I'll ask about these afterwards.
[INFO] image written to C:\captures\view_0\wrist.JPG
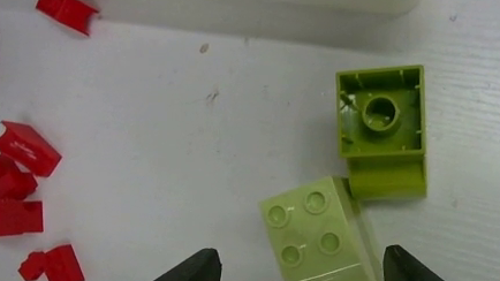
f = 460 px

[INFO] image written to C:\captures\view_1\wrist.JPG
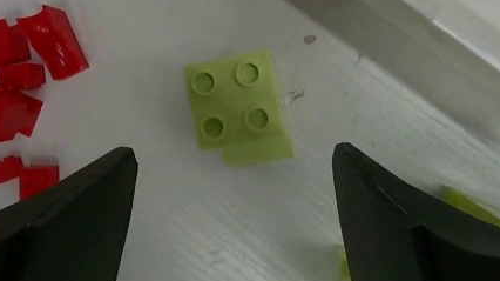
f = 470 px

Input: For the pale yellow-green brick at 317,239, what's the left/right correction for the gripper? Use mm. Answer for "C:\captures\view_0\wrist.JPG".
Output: Right: 6 millimetres.
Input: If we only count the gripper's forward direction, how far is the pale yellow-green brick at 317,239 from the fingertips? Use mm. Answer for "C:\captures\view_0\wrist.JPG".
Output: 17 millimetres.
